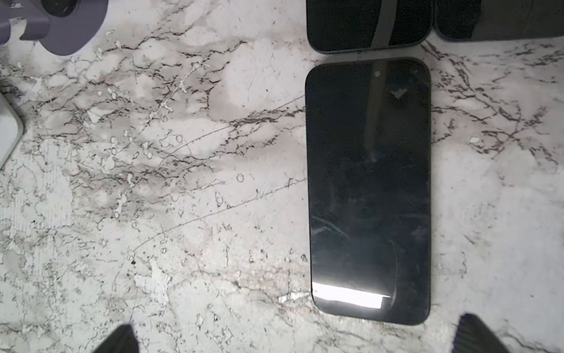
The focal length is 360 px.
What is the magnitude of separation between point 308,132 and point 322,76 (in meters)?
0.033

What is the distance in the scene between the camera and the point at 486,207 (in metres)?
0.205

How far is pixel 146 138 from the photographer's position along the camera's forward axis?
0.866 ft

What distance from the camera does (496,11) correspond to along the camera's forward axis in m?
0.181

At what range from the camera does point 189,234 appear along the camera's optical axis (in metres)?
0.266

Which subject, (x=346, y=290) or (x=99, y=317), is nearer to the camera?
(x=346, y=290)

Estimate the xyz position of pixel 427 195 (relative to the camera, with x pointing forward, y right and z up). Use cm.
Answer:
(20.5, 8.2, -0.9)

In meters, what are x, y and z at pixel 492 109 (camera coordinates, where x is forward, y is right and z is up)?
(0.195, 0.115, 0.035)

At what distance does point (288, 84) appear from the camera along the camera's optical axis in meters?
0.227

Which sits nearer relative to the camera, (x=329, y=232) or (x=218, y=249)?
(x=329, y=232)

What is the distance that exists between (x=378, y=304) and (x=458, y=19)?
0.522ft

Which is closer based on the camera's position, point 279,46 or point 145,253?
point 279,46

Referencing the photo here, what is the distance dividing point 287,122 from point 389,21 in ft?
0.272

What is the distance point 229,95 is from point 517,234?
18.8 centimetres

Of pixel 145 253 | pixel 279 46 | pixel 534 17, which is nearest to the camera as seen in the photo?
pixel 534 17

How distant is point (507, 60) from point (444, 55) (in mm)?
32

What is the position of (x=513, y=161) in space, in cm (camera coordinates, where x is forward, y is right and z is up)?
(19.7, 12.6, 0.8)

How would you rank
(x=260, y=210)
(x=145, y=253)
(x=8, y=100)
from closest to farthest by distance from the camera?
(x=260, y=210), (x=145, y=253), (x=8, y=100)

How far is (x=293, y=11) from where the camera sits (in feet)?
0.714

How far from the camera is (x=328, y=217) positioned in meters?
0.225

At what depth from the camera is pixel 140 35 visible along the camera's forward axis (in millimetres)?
252

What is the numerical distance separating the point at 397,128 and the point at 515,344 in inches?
5.18

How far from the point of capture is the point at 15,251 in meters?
0.323
